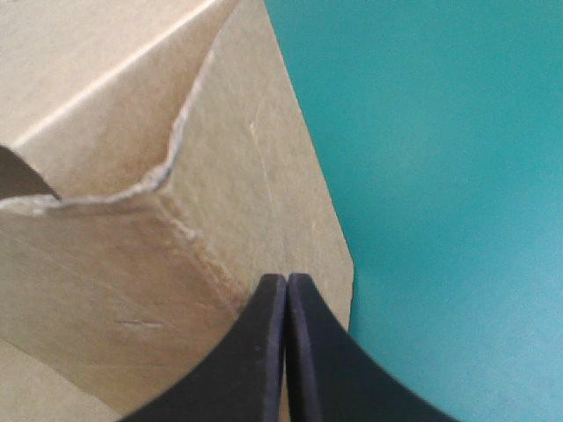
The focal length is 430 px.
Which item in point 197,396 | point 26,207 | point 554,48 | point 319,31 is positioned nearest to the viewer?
point 197,396

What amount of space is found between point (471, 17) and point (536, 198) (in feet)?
0.510

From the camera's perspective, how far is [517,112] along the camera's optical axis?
0.272 meters

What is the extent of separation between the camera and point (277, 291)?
0.105 meters

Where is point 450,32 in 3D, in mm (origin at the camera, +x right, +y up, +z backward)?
(126, 117, -325)

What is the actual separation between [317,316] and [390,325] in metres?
0.163

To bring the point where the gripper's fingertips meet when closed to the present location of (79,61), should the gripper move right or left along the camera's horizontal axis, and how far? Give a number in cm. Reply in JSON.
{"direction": "left", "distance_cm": 5.3}

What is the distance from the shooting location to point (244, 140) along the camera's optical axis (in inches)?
5.07

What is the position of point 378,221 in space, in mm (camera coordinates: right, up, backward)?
(62, -19, -274)

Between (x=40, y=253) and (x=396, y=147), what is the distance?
9.25 inches

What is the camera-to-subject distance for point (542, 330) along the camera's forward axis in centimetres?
21.2

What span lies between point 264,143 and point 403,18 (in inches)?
10.33

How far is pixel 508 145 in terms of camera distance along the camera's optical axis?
26.4cm

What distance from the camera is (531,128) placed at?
0.263 m

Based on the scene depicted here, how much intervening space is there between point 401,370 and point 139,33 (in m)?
0.203

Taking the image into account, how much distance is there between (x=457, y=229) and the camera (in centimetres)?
25.2

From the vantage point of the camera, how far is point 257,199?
13.3 centimetres

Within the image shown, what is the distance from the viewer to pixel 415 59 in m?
0.326

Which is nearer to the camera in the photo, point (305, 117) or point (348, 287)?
point (348, 287)

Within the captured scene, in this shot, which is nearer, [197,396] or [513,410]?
[197,396]

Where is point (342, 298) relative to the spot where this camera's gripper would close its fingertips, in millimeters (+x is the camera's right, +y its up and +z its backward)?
(33, -27, -115)

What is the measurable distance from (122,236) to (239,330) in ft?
0.113

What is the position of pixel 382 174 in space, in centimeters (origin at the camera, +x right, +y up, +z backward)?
(6.8, 1.1, -28.9)

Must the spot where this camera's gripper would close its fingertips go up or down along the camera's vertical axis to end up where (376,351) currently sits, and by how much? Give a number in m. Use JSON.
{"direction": "down", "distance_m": 0.055}

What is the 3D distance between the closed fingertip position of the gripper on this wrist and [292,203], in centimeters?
5.3

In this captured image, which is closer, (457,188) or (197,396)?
(197,396)

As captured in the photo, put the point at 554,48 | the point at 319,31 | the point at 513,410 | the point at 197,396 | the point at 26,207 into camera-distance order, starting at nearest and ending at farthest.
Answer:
the point at 197,396 → the point at 26,207 → the point at 513,410 → the point at 554,48 → the point at 319,31
